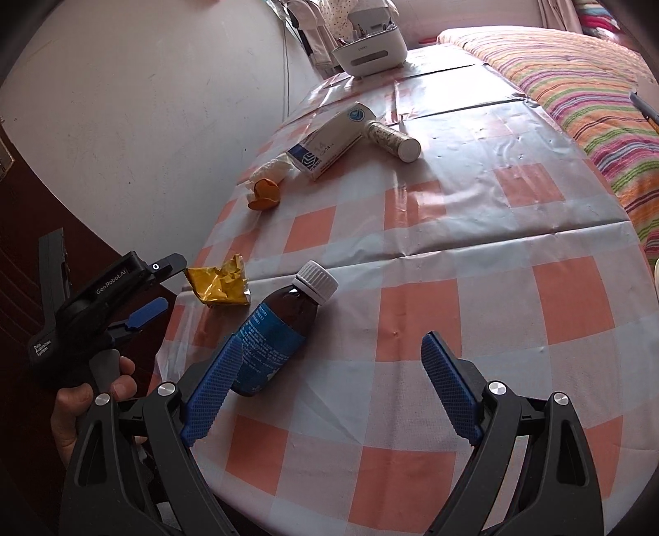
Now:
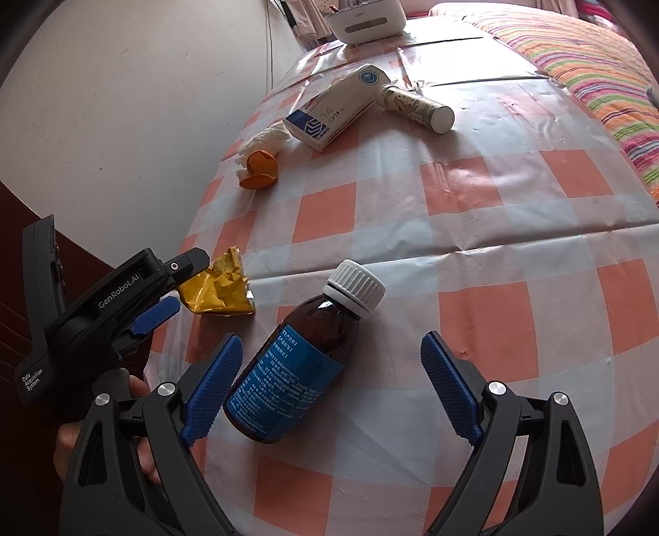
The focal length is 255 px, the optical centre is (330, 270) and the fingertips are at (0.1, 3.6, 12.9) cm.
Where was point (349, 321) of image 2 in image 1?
[308, 305]
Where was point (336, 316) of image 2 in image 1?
[299, 300]
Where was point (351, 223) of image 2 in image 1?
[327, 238]
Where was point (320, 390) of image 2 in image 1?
[283, 354]
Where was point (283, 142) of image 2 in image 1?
[286, 171]
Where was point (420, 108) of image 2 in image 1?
[391, 141]
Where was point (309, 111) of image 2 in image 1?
[306, 146]
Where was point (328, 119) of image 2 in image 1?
[320, 153]
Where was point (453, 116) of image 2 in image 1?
[419, 147]
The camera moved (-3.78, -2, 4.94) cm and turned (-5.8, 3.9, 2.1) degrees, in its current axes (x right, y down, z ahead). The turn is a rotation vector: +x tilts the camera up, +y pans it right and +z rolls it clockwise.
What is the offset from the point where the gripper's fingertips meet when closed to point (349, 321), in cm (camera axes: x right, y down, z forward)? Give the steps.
Match in image 1: (308, 305)
Lens distortion: small
With the camera's turn undone = (308, 305) rotated by (5.8, -3.9, -2.1) degrees = (291, 280)
Disparity in x = 291 − 349 = -58 px
Pixels from centre = 291 − 330 = -39 px
Depth = (focal length × move right − pixels from centre × move ahead) ÷ disparity = (255 × (-3.78) − (-39) × 4.94) ÷ (-58) = (-963.9 − (-192.66)) ÷ (-58) = -771.24 ÷ (-58) = 13.3 cm
Right of the camera = (x − centre x) × depth ÷ focal length = (349 − 330) × 13.3 ÷ 255 = 1.0 cm
Down from the camera = (y − centre y) × depth ÷ focal length = (321 − 270) × 13.3 ÷ 255 = 2.7 cm
From the fingertips = (right, down, depth) − fingertips = (1.0, 2.7, 13.3) − (0.1, 3.6, 12.9) = (0.9, -0.9, 0.4) cm
Would the fingertips close on that exact spot? maybe
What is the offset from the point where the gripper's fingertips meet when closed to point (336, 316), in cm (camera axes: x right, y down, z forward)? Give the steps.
Match in image 1: (299, 300)
Lens distortion: small
With the camera's turn undone = (299, 300) rotated by (5.8, -3.9, -2.1) degrees = (282, 276)
Disparity in x = 282 − 336 = -54 px
Pixels from centre = 282 − 330 = -48 px
Depth = (focal length × move right − pixels from centre × move ahead) ÷ disparity = (255 × (-3.78) − (-48) × 4.94) ÷ (-54) = (-963.9 − (-237.12)) ÷ (-54) = -726.78 ÷ (-54) = 13.5 cm
Right of the camera = (x − centre x) × depth ÷ focal length = (336 − 330) × 13.5 ÷ 255 = 0.3 cm
Down from the camera = (y − centre y) × depth ÷ focal length = (316 − 270) × 13.5 ÷ 255 = 2.4 cm
From the fingertips = (right, down, depth) − fingertips = (0.3, 2.4, 13.5) − (0.1, 3.6, 12.9) = (0.2, -1.2, 0.6) cm
Would the fingertips close on that exact spot? maybe
